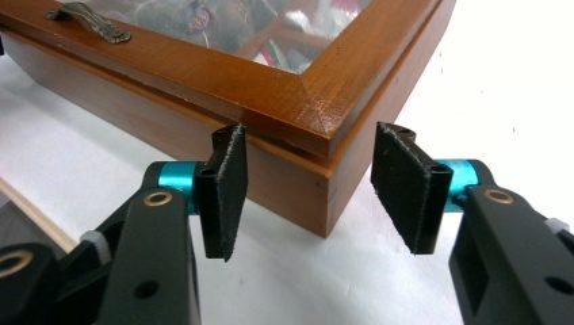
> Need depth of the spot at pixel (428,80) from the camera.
about 19.2cm
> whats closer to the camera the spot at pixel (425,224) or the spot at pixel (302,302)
the spot at pixel (425,224)
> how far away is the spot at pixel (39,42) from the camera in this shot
about 16.3cm
